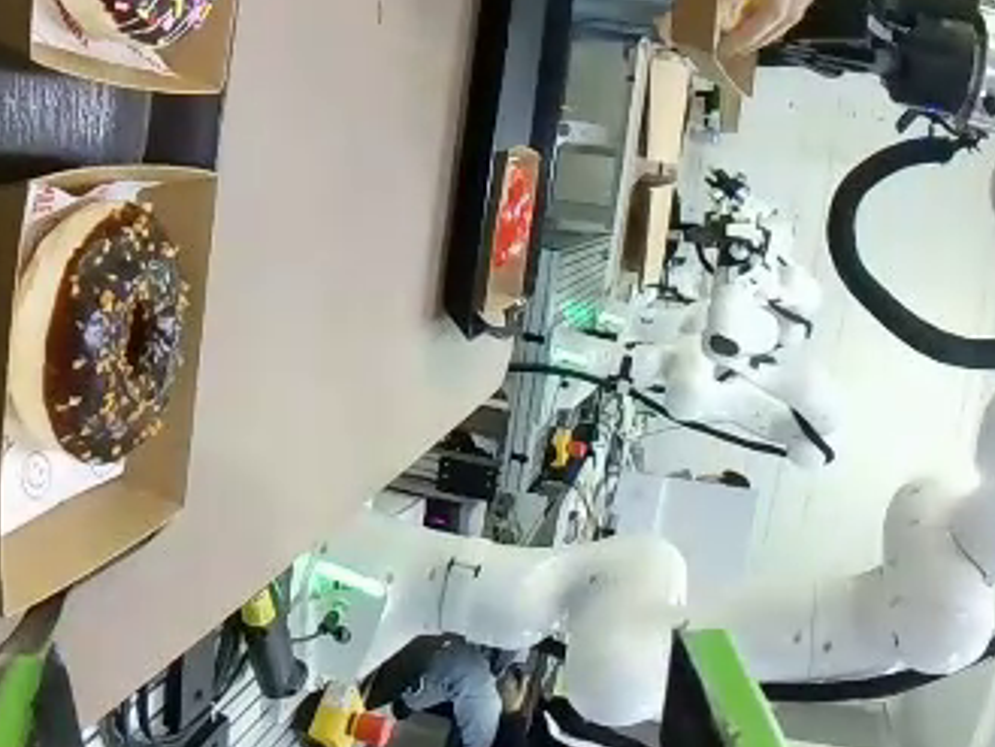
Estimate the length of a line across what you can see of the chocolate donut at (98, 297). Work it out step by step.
Actual size ≈ 9.0 cm
Edges: (89, 461), (106, 204)
Apparent size = √((106 - 89)² + (461 - 204)²) = 258 px
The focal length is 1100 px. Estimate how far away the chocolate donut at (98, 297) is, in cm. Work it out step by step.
Depth = focal length · actual size / apparent size = 1100 · 9.0 / 258 = 38.4 cm
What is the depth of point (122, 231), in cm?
37.3
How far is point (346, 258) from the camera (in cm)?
68.5
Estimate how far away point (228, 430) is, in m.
0.559
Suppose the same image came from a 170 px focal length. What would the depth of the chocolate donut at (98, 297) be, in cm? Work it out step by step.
Depth = focal length · actual size / apparent size = 170 · 9.0 / 258 = 5.9 cm
